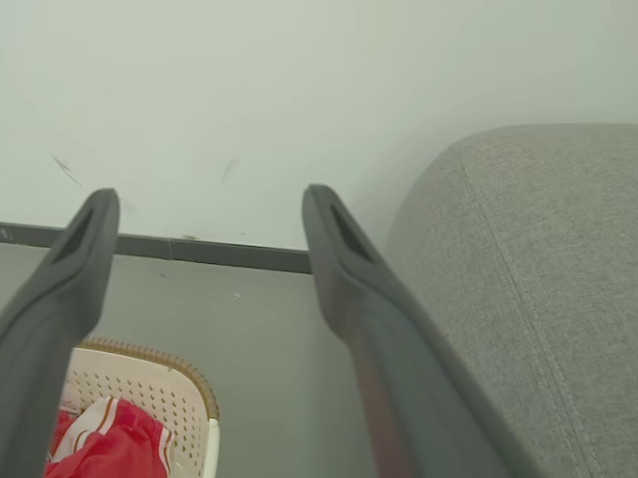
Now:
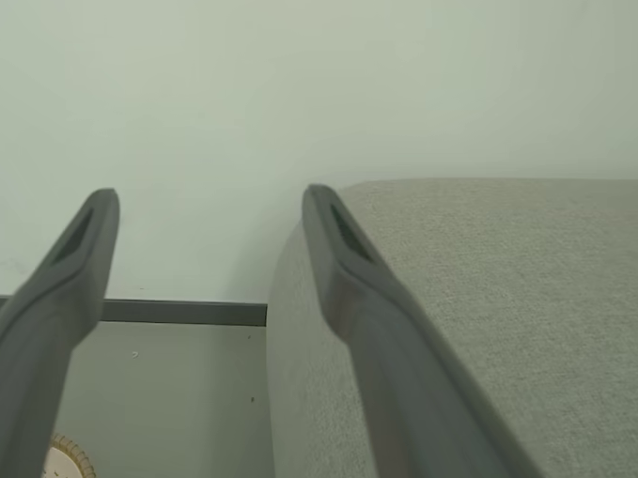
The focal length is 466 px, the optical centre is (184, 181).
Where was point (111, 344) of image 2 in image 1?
[214, 287]
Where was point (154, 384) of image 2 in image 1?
[256, 326]
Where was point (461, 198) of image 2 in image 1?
[632, 142]
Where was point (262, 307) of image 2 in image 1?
hidden
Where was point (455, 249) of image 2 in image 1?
[629, 192]
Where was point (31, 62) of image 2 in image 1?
[152, 0]
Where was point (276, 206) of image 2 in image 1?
[396, 153]
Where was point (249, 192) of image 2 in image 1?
[368, 137]
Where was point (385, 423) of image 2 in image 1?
on the gripper
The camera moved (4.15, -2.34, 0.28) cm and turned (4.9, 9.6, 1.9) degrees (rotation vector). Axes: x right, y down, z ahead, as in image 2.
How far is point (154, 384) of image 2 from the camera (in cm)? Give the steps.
In image 1: (256, 326)
Lens distortion: small
Corrected for the turn = (256, 326) rotated by (-4.9, -9.6, -1.9) degrees = (184, 368)
Shift in x = 184 - 154 = 30 px
Pixels from centre = 184 - 184 = 0 px
Depth = (focal length * move right - pixels from centre * move ahead) / shift = (466 * 4.15 - 0 * 0.28) / 30 = (1933.9 - 0) / 30 = 1933.9 / 30 = 64.5 cm
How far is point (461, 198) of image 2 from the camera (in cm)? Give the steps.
In image 1: (632, 142)
Lens distortion: too large to triangulate
Estimated depth ~ 39.6 cm
